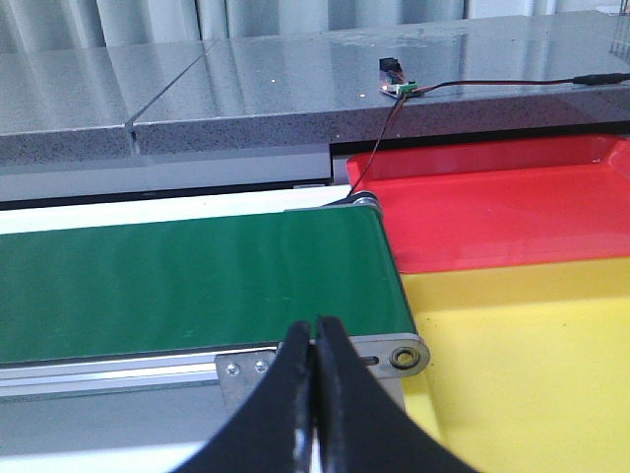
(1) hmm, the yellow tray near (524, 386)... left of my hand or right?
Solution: Right.
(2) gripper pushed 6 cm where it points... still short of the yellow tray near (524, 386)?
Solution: Yes.
